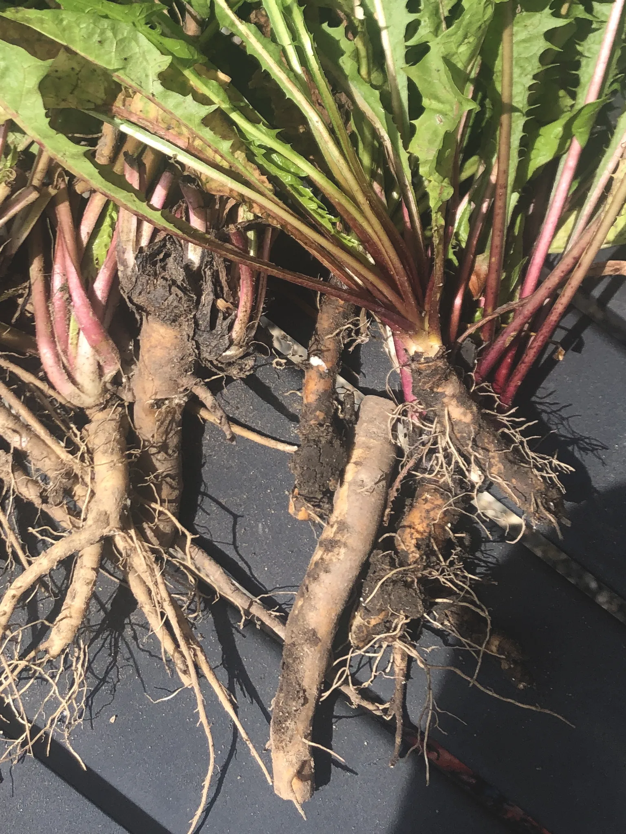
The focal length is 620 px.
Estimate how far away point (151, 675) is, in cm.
25.3
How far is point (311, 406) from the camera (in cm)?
22.7
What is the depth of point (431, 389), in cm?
20.9
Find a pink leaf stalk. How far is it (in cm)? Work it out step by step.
Pixel: (79, 291)
Edge pixels: (56, 194), (108, 378)
Apparent size = sqrt((108 - 56)**2 + (378 - 194)**2) = 191 px
Physical size ~ 6.8 cm
Depth = focal length * physical size / apparent size = 620 * 6.8 / 191 = 22.1 cm
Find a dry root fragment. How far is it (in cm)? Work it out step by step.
Pixel: (327, 596)
Edge pixels: (277, 793), (384, 400)
Apparent size = sqrt((384 - 277)**2 + (793 - 400)**2) = 407 px
Physical size ~ 15.0 cm
Depth = focal length * physical size / apparent size = 620 * 15.0 / 407 = 22.9 cm
